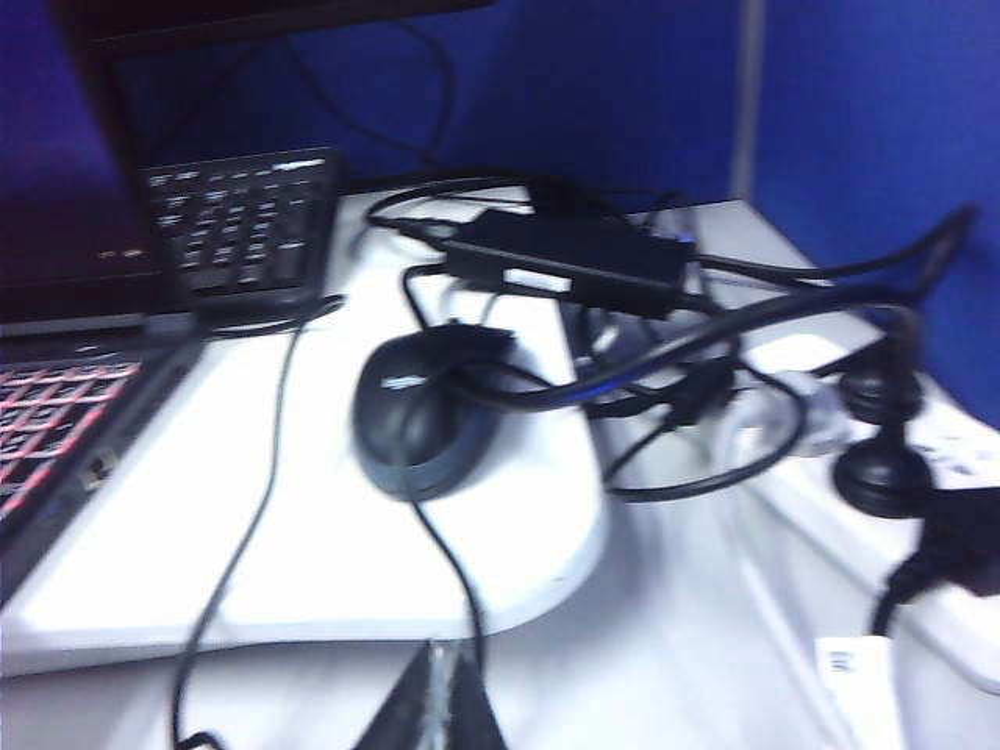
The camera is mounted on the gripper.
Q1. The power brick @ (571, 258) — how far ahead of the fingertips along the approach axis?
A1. 29.0 cm forward.

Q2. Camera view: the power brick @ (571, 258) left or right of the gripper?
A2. For the power brick @ (571, 258), it's right.

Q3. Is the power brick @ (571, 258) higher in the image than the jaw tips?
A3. Yes.

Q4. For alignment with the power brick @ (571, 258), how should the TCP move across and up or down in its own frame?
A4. Shift 3.6 cm right and 6.3 cm down.

